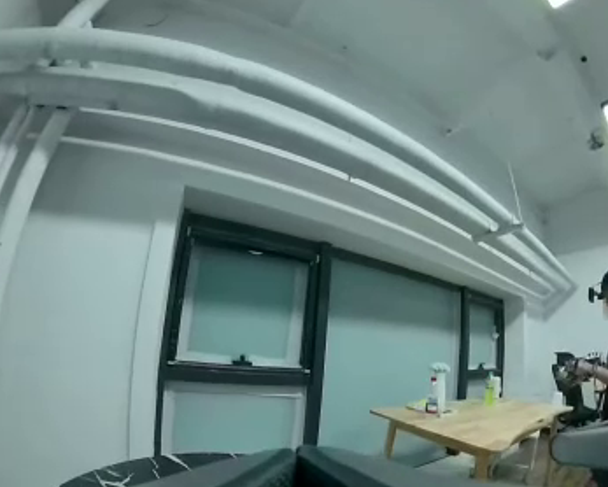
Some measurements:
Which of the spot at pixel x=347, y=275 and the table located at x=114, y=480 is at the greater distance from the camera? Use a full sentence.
Comparing how far the spot at pixel x=347, y=275 and the table located at x=114, y=480 are from the camera, the farther is the spot at pixel x=347, y=275.
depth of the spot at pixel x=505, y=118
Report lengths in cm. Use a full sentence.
Measured from the camera, the spot at pixel x=505, y=118 is 224.0cm away.
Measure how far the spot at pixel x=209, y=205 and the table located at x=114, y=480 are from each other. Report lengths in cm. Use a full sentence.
As the crow flies, the spot at pixel x=209, y=205 to the table located at x=114, y=480 is 125.5cm.
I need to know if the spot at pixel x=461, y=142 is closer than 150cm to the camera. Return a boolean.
false
